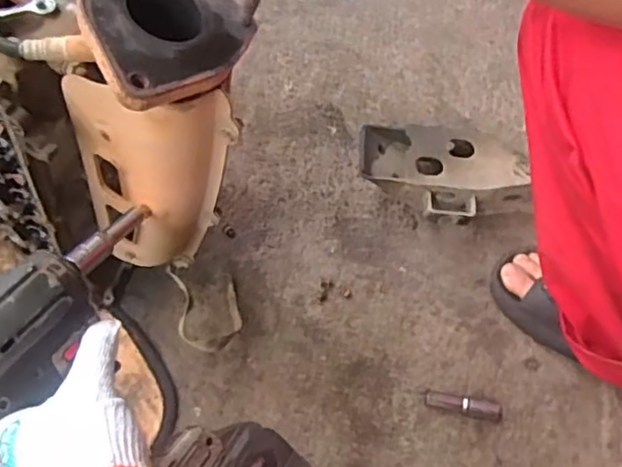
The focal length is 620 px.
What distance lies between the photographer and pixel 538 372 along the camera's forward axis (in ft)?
2.38

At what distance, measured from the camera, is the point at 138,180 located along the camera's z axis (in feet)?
1.64

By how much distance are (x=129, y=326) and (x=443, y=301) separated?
371 mm

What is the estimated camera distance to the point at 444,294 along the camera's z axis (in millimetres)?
757

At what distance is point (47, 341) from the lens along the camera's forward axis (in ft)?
1.39

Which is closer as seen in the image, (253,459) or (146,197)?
(253,459)

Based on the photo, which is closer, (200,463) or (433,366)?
(200,463)

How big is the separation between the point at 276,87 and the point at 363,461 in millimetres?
508

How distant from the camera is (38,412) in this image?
15.92 inches

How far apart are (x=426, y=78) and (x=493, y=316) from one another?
365mm

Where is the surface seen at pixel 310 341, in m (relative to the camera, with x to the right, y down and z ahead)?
(-0.002, 0.125, 0.716)

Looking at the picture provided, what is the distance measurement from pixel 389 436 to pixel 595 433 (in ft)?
0.76

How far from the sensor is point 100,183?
54.7 cm

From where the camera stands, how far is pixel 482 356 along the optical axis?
72.7 centimetres

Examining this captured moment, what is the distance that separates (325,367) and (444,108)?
416mm

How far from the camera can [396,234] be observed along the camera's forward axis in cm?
79.4

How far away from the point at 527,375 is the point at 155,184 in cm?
48.3

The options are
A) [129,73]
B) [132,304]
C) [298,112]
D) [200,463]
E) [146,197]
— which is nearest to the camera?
[129,73]

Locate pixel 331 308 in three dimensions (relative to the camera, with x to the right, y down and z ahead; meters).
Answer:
(0.023, 0.089, 0.734)

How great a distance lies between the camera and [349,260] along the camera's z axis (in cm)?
76.3

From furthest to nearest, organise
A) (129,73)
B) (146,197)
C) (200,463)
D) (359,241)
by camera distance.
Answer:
(359,241) → (146,197) → (200,463) → (129,73)

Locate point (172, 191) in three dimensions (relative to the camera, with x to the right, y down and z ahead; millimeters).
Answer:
(-117, -35, 512)
